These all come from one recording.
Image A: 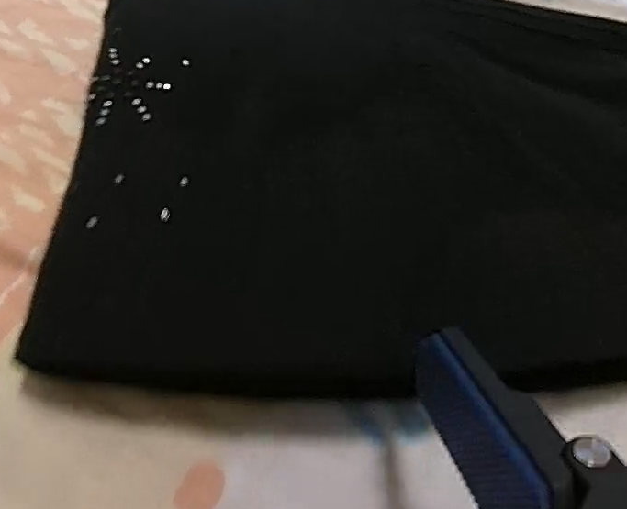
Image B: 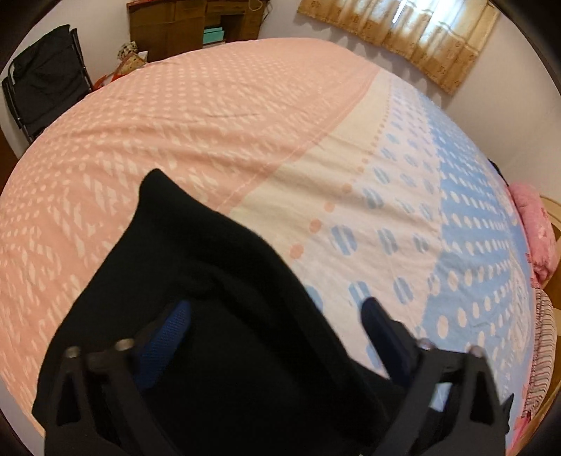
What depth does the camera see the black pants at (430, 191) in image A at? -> It's roughly 149 millimeters from the lens.
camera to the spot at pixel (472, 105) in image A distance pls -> Maybe 168 millimeters.
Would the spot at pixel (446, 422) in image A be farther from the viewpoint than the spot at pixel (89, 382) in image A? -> No
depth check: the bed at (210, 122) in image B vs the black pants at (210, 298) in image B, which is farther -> The bed sits farther back.
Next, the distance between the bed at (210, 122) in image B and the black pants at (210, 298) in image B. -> Looks like 181 millimeters.
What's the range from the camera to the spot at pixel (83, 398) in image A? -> Depth: 126 millimeters.
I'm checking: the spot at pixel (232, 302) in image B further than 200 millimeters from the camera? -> No
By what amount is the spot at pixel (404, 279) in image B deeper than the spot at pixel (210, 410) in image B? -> Roughly 87 millimeters farther from the camera.
